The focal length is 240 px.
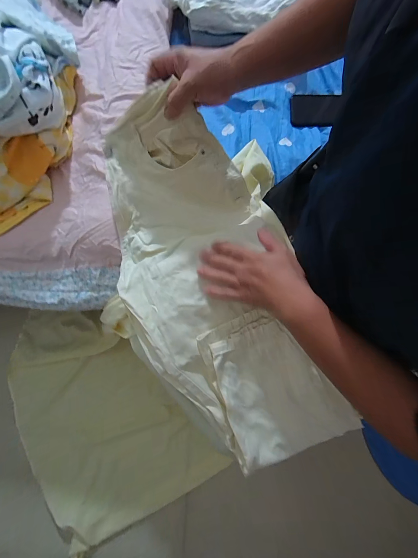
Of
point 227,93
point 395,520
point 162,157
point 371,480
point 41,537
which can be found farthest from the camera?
point 371,480

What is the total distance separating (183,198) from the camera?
1.400ft

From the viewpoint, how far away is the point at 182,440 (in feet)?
2.688

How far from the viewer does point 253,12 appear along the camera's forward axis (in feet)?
1.803

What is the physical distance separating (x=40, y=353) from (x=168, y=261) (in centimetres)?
75.9

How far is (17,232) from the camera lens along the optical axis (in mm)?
525

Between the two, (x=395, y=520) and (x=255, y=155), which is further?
(x=395, y=520)

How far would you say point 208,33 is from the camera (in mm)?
572

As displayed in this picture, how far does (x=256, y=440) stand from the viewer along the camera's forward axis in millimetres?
371

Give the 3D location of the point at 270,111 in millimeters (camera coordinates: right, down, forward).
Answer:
(151, -408, 593)

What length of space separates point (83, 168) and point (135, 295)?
0.331 metres

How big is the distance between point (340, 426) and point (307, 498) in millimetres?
994

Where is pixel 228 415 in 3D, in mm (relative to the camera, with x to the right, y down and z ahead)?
(29, 203, 361)

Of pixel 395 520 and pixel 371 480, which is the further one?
pixel 371 480

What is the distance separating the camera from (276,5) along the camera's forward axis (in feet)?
1.804

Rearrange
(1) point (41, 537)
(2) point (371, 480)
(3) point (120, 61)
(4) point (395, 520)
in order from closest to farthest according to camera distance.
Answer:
1. (3) point (120, 61)
2. (1) point (41, 537)
3. (4) point (395, 520)
4. (2) point (371, 480)

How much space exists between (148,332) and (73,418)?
668mm

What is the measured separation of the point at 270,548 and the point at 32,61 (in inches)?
62.31

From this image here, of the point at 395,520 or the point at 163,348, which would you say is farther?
the point at 395,520

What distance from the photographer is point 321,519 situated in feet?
3.077

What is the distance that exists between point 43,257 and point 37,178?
0.172 metres

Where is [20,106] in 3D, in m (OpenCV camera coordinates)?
(-0.334, -0.305, 0.429)

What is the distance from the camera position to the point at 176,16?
597 millimetres
